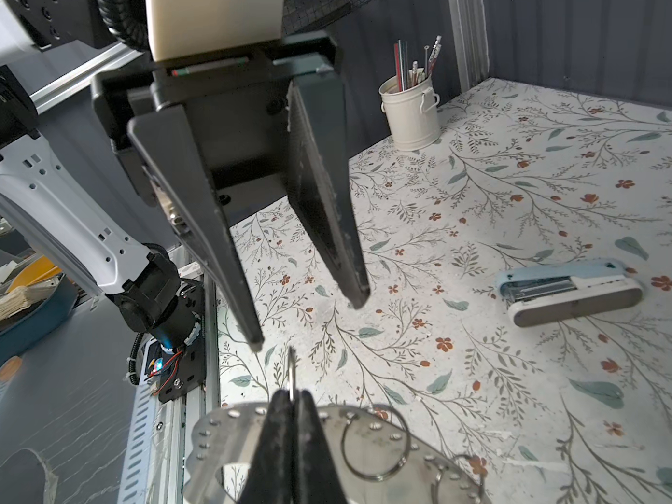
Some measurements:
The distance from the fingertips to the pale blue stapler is 33.5 centimeters.
